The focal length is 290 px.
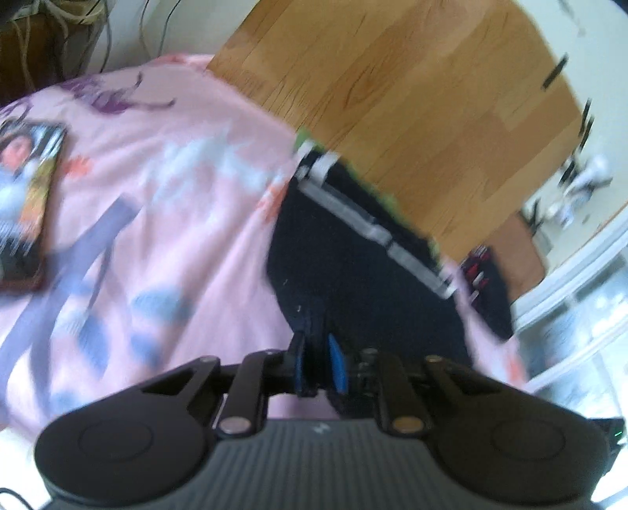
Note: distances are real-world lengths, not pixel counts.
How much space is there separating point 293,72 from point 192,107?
24.3 cm

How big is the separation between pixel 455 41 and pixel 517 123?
225 millimetres

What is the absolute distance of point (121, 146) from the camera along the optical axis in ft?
0.629

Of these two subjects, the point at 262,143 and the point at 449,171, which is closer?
the point at 262,143

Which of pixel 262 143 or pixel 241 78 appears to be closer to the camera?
pixel 262 143

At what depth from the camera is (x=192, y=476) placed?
0.132 feet

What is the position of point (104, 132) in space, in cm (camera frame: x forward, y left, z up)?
(18.5, 19.5, 12.5)

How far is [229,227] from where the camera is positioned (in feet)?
0.768

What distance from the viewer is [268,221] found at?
276mm

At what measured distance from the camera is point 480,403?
61 mm

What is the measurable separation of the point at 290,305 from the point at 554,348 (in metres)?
0.904

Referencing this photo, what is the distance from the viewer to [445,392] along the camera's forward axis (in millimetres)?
68

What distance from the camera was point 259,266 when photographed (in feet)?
0.769

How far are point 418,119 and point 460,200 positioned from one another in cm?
21.8

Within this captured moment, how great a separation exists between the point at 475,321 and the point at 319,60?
23.66 inches

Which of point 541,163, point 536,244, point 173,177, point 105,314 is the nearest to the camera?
point 105,314

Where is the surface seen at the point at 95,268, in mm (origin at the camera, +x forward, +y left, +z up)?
(136, 135, 2)

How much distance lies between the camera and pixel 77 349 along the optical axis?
0.107 meters

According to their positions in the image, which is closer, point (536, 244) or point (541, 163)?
point (541, 163)

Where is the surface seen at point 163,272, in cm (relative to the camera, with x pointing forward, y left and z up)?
(17.0, 10.2, -0.1)

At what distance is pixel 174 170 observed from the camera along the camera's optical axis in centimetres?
22.2

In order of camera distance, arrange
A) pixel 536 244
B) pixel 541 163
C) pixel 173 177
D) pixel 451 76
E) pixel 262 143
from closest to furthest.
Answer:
1. pixel 173 177
2. pixel 262 143
3. pixel 451 76
4. pixel 541 163
5. pixel 536 244

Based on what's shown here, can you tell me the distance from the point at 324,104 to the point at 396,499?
581mm
